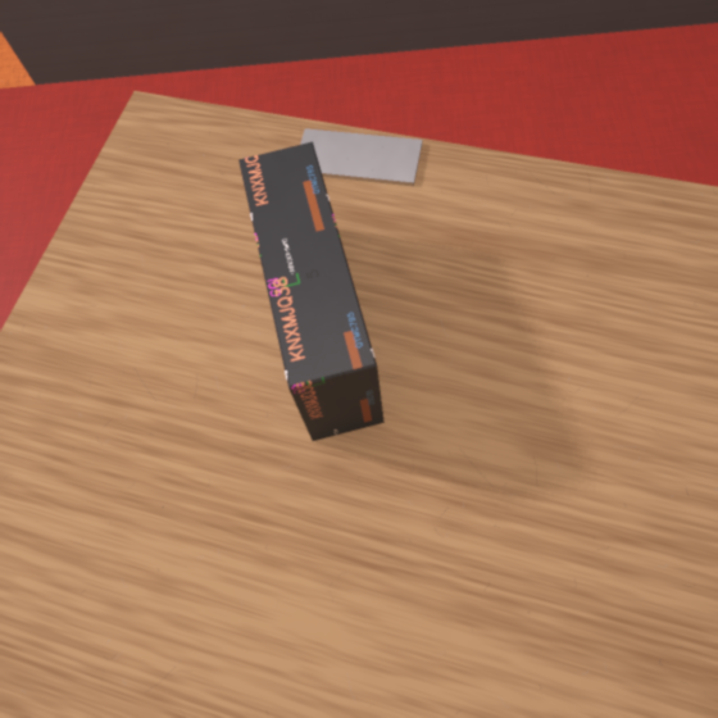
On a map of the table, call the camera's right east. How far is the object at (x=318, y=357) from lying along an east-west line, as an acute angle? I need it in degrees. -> 76 deg.
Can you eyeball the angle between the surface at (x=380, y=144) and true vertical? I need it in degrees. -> 90 deg.
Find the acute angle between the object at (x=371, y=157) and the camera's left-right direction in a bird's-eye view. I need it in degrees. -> 11 deg.
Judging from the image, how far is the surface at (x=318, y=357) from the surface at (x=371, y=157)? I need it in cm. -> 16 cm.
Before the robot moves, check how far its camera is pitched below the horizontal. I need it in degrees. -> 65 deg.
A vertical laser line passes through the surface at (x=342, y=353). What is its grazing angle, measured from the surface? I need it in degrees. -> 90 deg.
